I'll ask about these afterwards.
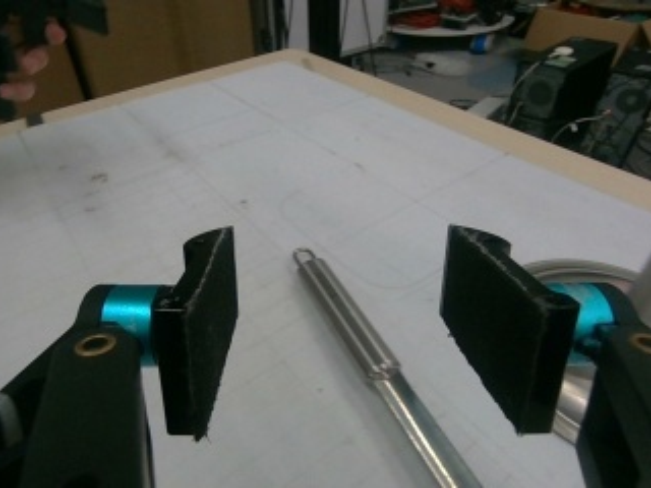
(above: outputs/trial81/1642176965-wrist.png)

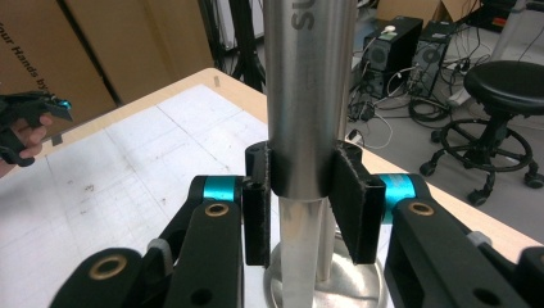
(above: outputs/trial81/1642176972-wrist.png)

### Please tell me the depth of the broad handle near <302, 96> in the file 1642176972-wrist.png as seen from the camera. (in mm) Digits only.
87

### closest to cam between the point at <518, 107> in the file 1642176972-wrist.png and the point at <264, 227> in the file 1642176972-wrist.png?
point at <264, 227> in the file 1642176972-wrist.png

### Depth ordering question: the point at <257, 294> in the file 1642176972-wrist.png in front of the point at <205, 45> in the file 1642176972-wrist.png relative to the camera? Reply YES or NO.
YES

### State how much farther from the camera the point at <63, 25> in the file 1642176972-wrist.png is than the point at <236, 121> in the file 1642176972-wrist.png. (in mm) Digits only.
972

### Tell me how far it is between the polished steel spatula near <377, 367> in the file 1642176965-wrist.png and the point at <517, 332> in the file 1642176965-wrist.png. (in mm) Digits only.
166

